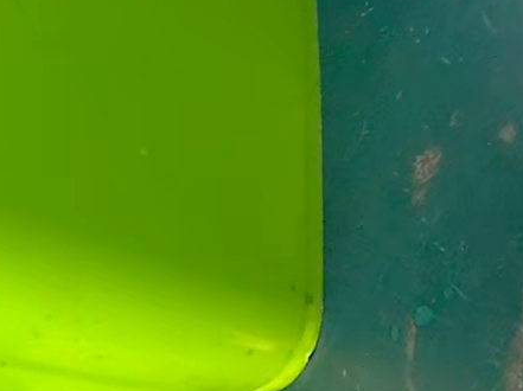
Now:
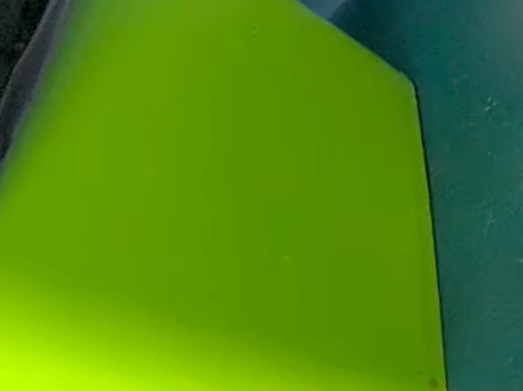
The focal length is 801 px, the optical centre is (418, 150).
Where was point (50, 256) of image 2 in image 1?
out of view
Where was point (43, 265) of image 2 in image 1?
out of view
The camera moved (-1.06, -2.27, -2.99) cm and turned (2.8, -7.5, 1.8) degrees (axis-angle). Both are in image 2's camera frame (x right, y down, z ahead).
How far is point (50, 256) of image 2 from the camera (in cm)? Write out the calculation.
Same point in image 1: out of view, so can't triangulate
Depth by eye ≈ 26.0 cm
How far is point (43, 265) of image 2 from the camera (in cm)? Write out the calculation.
Same point in image 1: out of view, so can't triangulate
Depth by eye ≈ 25.8 cm
